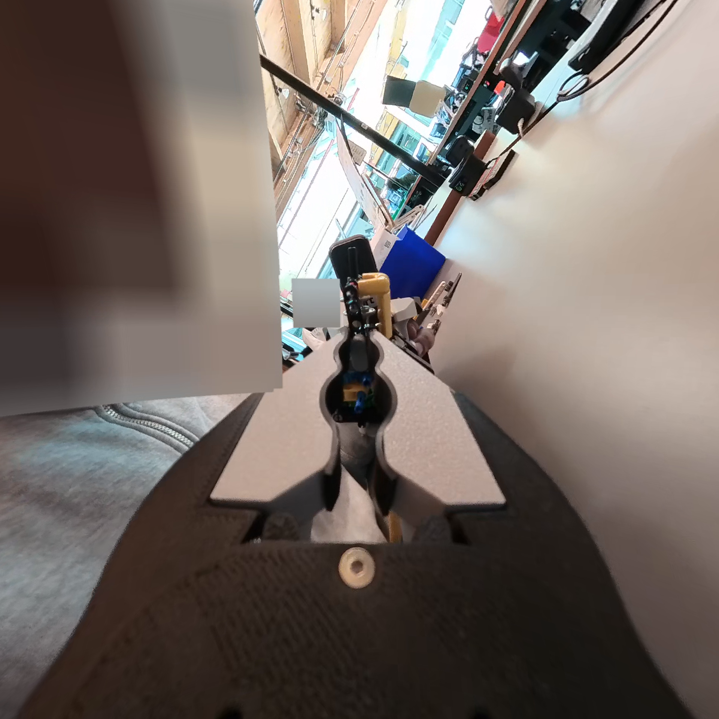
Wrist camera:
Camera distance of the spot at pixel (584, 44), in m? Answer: 0.387 m
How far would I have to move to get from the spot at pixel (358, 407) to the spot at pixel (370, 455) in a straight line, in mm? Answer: 211 mm
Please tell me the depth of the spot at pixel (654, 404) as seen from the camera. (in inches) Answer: 4.9 in
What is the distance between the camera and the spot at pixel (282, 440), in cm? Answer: 7.8 cm
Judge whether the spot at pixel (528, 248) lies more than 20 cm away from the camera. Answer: yes
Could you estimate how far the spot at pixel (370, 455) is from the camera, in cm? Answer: 35.6 cm
